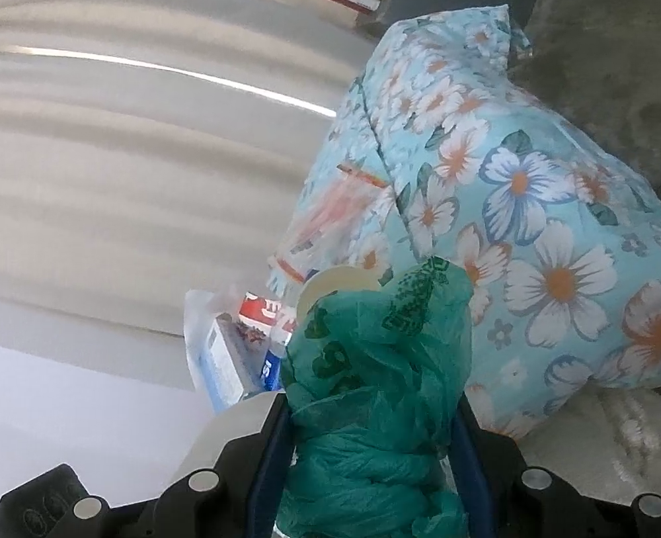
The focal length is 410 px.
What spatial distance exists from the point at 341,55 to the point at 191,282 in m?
1.047

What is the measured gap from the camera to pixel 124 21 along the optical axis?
3.407 ft

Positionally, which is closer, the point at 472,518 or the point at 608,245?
the point at 472,518

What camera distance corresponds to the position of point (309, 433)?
91 millimetres

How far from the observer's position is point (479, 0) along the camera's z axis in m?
0.971

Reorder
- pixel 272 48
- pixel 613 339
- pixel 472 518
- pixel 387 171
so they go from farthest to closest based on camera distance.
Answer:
pixel 272 48 → pixel 387 171 → pixel 613 339 → pixel 472 518

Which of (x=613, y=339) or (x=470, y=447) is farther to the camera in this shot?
(x=613, y=339)

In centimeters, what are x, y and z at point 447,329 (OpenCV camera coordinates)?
(2.7, 1.4, 9.2)

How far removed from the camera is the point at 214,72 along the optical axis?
1212 mm

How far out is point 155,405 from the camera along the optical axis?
1532 millimetres

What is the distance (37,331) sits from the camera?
139.8 cm

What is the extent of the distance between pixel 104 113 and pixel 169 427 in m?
1.252

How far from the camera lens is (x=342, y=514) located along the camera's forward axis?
77mm

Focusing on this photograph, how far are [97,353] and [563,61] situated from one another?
1.925m

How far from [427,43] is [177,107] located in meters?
1.063

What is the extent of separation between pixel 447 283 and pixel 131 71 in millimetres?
1420

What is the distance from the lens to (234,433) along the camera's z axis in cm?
8.5

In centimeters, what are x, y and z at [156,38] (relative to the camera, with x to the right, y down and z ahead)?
(-58.1, -76.3, 110.0)

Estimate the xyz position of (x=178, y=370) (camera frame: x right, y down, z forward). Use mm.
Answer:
(-674, 432, 1670)

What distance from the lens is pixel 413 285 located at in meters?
0.095

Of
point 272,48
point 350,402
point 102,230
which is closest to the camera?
point 350,402

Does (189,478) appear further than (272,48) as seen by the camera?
No

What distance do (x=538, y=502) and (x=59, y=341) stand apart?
72.26 inches
